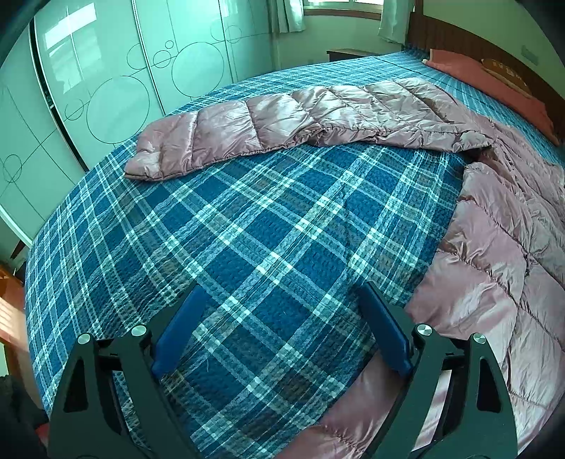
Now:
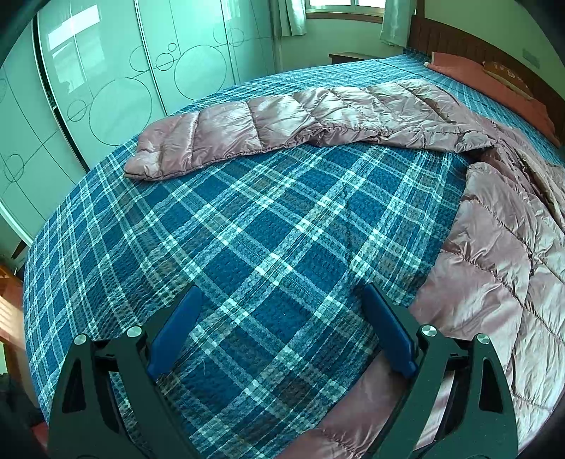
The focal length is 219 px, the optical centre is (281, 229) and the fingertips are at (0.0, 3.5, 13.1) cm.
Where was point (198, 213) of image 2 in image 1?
[199, 214]
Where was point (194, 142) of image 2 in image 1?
[194, 142]
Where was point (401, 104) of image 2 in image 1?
[399, 103]
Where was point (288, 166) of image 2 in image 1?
[287, 166]
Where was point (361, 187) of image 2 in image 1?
[359, 187]
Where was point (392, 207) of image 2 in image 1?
[390, 206]
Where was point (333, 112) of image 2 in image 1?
[331, 111]
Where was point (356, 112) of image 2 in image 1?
[354, 112]
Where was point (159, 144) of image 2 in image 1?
[159, 145]
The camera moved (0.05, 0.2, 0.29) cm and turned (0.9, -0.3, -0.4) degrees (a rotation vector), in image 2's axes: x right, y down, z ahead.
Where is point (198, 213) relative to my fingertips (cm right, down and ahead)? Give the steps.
In image 1: (199, 214)
Lens distortion: small
Without the rotation = (199, 214) rotated by (-0.9, 0.3, 0.4) degrees = (200, 217)
Disparity in y = 217 - 213 = 4 px, too small to triangulate
Estimated depth ~ 14.8 cm
Right of the camera ~ -6.0 cm
Down from the camera ~ -1.1 cm
Offset = (right, down, depth) - fingertips = (-6.0, -1.1, 14.8) - (0.0, 3.5, 13.1) = (-6.0, -4.6, 1.7) cm
Would the fingertips close on that exact spot? no
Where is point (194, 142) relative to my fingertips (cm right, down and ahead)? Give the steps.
In image 1: (194, 142)
Lens distortion: too large to triangulate
Estimated depth ~ 17.7 cm
Right of the camera ~ -8.0 cm
Down from the camera ~ -7.9 cm
Offset = (right, down, depth) - fingertips = (-8.0, -7.9, 17.7) - (0.0, 3.5, 13.1) = (-8.0, -11.4, 4.6) cm
Would the fingertips close on that exact spot? no
